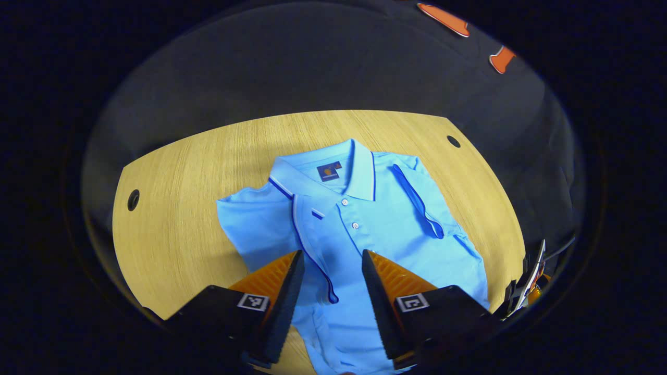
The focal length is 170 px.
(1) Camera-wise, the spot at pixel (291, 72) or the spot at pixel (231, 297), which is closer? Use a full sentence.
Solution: From the camera's viewpoint, the closer of the spot at pixel (291, 72) and the spot at pixel (231, 297) is the spot at pixel (231, 297).
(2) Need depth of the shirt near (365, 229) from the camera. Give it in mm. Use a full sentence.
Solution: Looking through the camera, the shirt near (365, 229) is about 207 millimeters away.
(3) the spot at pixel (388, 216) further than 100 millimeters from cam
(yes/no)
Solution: Yes.
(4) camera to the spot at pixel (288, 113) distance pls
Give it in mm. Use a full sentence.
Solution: The spot at pixel (288, 113) is at a depth of 321 millimeters.
